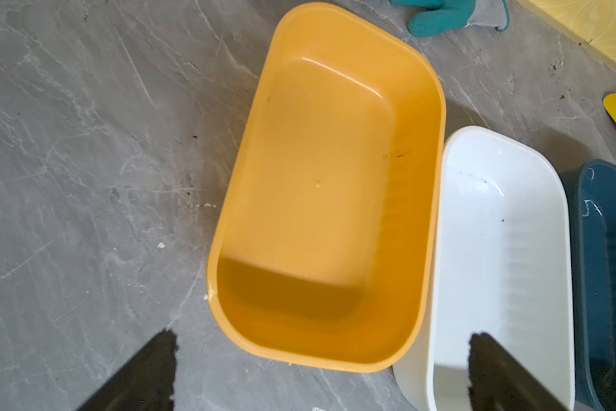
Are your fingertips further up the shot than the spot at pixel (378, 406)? yes
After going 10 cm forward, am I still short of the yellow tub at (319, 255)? yes
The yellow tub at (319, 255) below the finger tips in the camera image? no
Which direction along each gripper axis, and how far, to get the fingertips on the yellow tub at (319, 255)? right 0.2 cm, down 11.5 cm, forward 16.6 cm
